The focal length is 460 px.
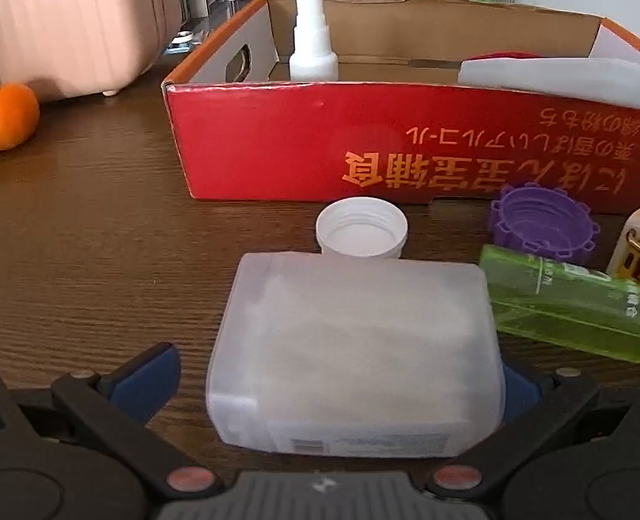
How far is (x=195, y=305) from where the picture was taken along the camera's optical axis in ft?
0.643

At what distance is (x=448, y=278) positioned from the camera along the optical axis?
0.140 metres

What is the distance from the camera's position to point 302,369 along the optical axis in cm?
12.0

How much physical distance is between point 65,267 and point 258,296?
5.54 inches

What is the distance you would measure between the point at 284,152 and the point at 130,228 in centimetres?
9.6

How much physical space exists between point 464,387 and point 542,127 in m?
0.142

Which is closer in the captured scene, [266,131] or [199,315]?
[199,315]

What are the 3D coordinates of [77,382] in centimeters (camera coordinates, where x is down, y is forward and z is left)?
(2.8, 8.9, 5.4)

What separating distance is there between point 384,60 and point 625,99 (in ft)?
0.980

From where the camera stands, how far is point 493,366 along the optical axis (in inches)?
4.52

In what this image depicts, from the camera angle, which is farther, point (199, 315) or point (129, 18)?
point (129, 18)

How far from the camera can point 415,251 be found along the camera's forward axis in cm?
21.3

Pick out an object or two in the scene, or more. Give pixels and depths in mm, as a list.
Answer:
- orange (5, 117): 301 mm
- red cardboard tray (451, 145): 207 mm
- wooden table (54, 254): 224 mm
- white cap (360, 229): 204 mm
- green spray bottle (591, 304): 144 mm
- frosted plastic box (355, 353): 122 mm

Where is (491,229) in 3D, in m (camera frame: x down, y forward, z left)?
(-0.013, 0.202, -0.080)

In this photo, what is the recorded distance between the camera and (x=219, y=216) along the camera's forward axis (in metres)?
0.240

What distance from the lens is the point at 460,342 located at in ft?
0.399

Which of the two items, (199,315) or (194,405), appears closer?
(194,405)

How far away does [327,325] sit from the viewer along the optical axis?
0.423 feet
